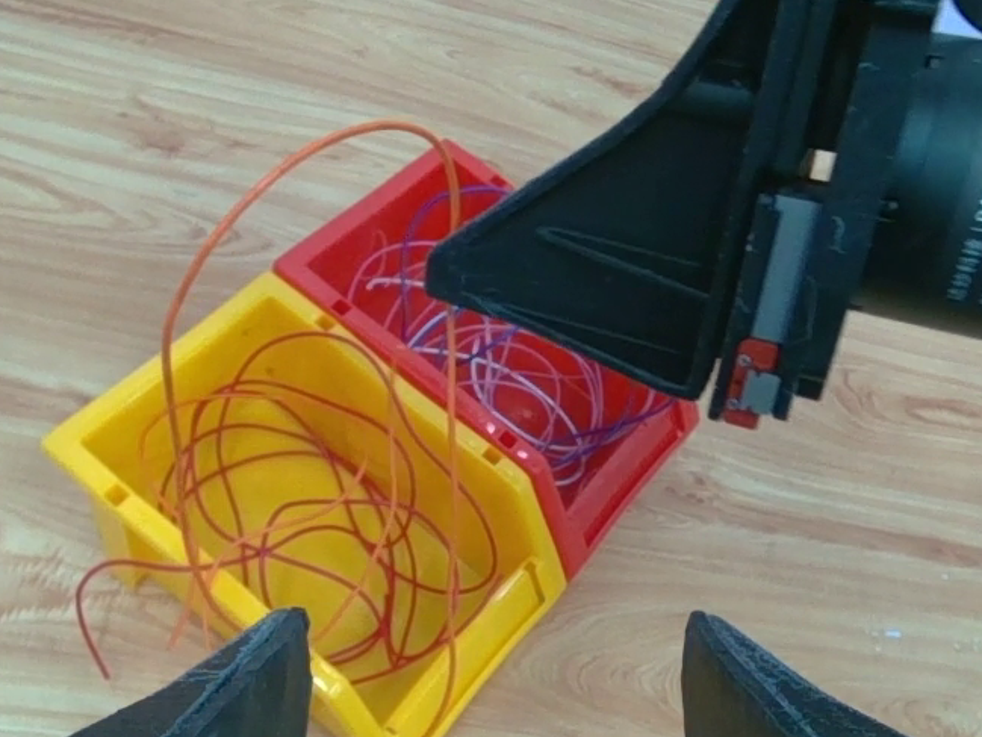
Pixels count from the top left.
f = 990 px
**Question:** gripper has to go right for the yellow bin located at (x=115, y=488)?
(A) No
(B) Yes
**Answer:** A

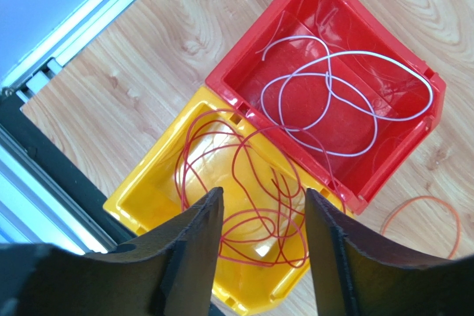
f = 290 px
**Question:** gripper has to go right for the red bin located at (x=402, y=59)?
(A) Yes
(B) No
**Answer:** A

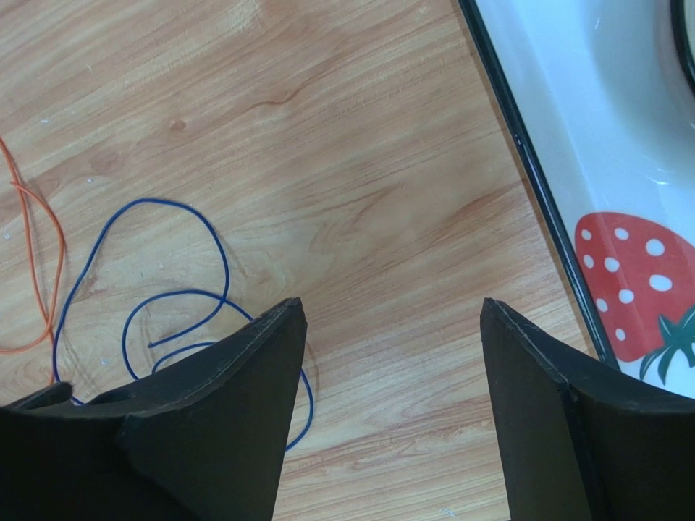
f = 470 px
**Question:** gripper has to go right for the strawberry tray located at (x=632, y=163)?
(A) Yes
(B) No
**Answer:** A

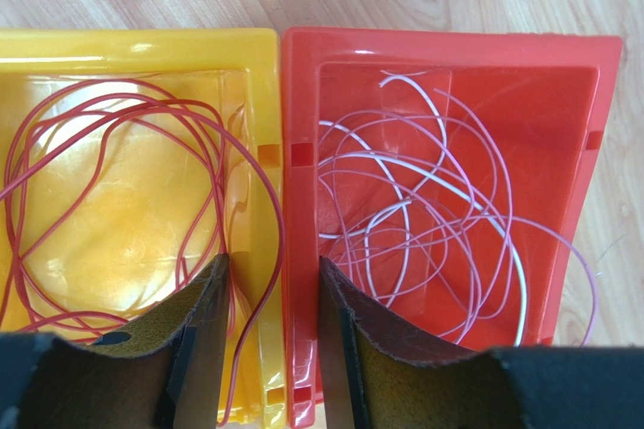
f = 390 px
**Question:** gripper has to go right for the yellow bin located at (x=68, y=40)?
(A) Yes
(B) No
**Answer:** B

